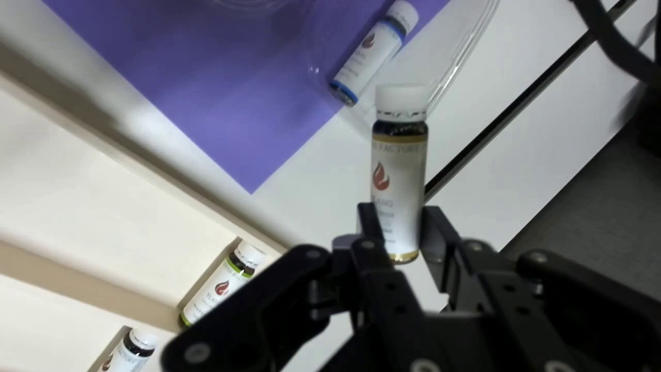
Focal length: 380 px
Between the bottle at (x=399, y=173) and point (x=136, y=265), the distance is 20.4cm.
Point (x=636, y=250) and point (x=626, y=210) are 5.4cm apart.
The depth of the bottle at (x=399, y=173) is 15.6cm.
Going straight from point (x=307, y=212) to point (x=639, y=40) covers 44.7cm.
